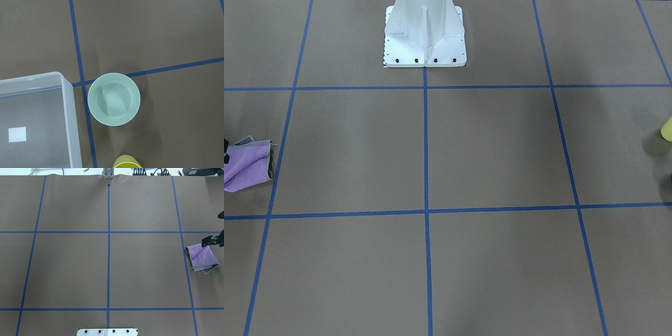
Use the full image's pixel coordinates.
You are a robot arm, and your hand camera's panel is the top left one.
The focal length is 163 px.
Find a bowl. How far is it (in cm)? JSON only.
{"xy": [114, 99], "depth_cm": 40.9}
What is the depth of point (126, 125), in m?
0.40
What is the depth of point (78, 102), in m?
0.41
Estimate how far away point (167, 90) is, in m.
0.41
